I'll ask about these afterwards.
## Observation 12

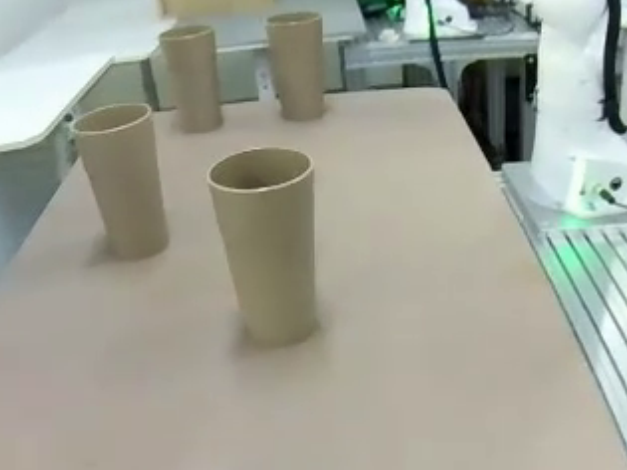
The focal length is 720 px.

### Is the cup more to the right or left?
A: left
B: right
A: left

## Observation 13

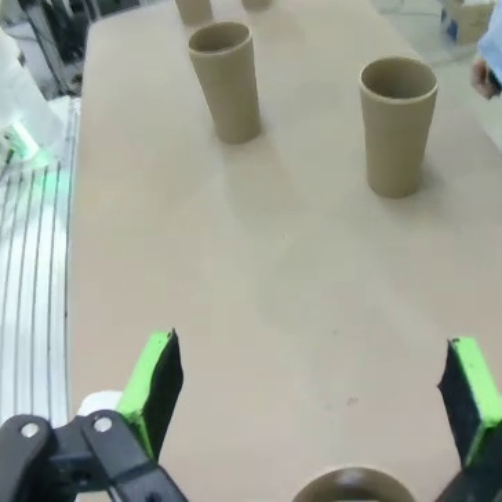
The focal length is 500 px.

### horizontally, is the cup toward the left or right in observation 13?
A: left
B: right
B: right

